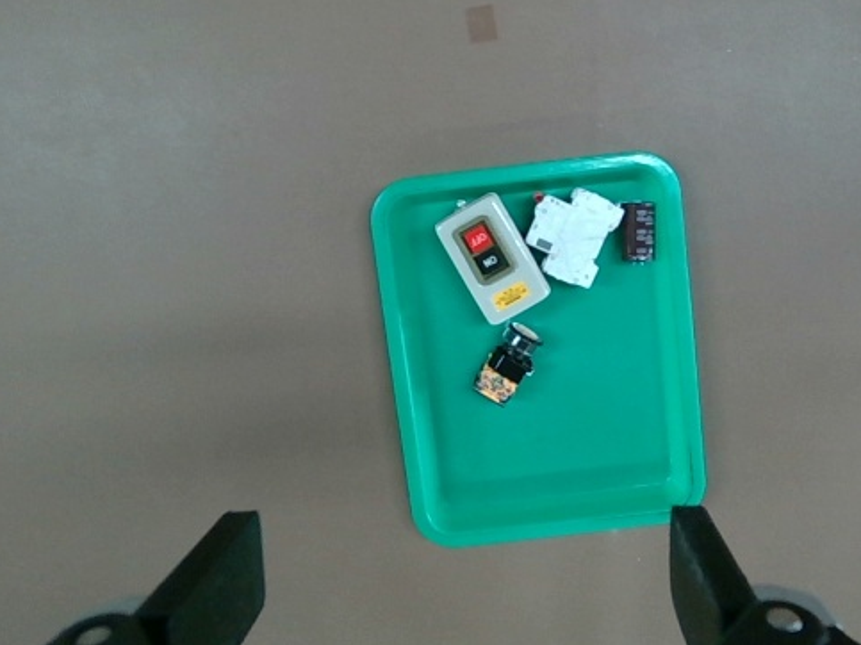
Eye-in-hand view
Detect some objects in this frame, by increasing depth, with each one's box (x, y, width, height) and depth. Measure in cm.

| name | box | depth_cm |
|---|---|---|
| white circuit breaker | [526, 189, 98, 100] | 58.0 |
| black cylindrical capacitor | [622, 201, 34, 61] | 58.7 |
| green plastic tray | [371, 153, 335, 394] | 63.4 |

